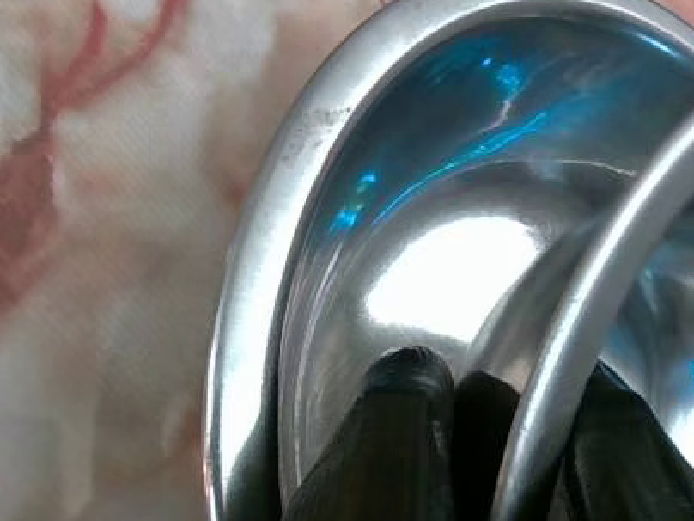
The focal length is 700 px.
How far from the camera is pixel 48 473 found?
11.3 cm

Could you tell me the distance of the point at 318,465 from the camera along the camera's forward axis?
0.067m

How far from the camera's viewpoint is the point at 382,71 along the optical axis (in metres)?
0.106

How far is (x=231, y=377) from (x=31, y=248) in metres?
0.049

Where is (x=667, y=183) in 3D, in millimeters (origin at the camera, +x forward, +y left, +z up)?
(73, -34, 8)

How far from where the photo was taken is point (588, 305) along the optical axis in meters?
0.069

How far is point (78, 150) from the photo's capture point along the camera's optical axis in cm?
13.0

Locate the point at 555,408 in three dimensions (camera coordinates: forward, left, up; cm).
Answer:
(6.7, -2.1, -1.5)

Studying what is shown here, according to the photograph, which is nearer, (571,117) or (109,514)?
(109,514)

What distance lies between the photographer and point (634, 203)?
0.072 meters

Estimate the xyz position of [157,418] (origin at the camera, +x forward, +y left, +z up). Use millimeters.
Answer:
(122, 32, -27)

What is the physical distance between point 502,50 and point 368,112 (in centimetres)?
3.2

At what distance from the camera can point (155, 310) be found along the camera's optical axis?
0.418ft

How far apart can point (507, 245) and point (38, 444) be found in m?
0.094

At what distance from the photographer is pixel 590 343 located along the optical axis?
2.70 inches

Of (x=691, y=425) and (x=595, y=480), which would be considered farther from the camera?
(x=691, y=425)

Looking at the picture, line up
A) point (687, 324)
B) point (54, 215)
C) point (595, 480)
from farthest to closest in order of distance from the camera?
point (687, 324) > point (54, 215) > point (595, 480)

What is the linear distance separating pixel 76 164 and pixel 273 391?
0.205ft

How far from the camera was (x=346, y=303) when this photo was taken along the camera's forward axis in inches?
5.46

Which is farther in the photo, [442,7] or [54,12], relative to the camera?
[54,12]

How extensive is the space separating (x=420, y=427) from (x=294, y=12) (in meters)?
0.118

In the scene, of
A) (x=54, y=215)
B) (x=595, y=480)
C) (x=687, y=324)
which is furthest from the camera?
(x=687, y=324)
